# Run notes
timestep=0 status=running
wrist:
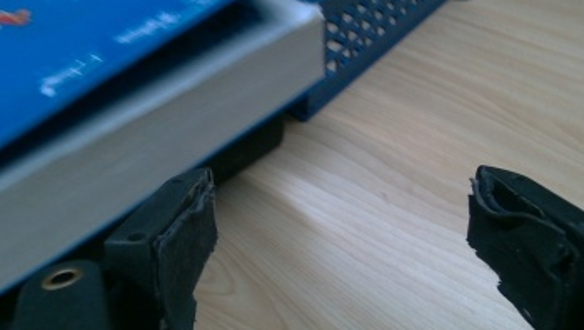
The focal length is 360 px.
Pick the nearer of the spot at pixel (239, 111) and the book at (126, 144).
the book at (126, 144)
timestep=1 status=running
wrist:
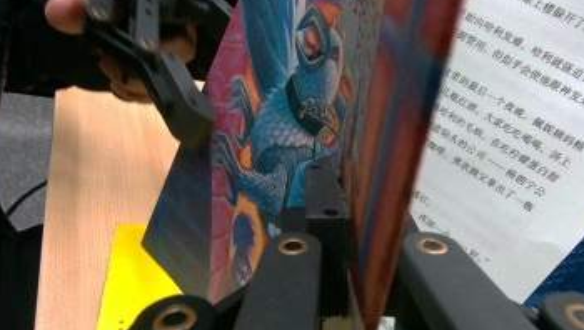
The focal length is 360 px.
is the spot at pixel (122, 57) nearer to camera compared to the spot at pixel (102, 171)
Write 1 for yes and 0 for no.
1
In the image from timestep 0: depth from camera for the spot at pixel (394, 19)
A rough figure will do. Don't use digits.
thirty-one centimetres
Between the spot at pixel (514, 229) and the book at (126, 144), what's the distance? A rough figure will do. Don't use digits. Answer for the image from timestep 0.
fourteen centimetres
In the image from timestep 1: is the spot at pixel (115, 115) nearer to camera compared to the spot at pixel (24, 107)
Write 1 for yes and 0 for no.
1
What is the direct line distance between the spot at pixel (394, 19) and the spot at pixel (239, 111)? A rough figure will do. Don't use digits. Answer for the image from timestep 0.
twenty centimetres
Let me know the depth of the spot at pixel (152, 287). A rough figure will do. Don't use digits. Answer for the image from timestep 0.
seven centimetres
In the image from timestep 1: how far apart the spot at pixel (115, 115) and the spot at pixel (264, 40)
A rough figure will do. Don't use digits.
thirty-three centimetres
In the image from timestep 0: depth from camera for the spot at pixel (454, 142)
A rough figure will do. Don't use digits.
twenty-six centimetres
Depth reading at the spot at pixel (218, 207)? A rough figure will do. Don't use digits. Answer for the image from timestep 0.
twenty-three centimetres
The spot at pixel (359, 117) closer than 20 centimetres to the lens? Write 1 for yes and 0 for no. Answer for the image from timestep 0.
0
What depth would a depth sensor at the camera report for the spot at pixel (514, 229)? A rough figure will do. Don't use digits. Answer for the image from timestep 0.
seven centimetres
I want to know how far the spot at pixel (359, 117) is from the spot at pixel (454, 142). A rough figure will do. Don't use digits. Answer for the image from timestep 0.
seven centimetres
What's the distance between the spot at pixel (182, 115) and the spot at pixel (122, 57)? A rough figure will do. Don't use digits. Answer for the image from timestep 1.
four centimetres
